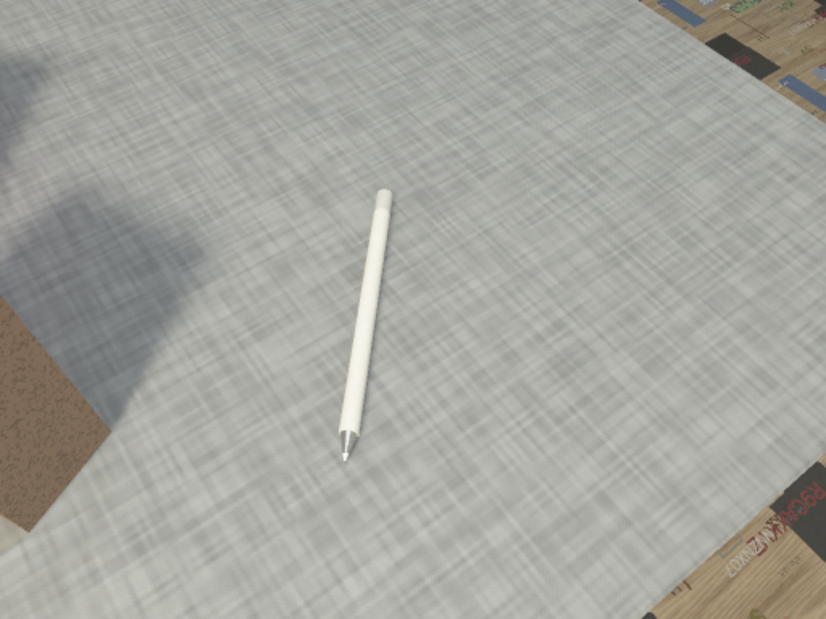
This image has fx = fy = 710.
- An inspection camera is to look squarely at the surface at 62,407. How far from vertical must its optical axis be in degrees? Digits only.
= 90
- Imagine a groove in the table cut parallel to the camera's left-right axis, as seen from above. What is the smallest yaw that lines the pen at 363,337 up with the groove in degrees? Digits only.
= 85
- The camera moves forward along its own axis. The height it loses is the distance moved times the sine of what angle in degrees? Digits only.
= 56
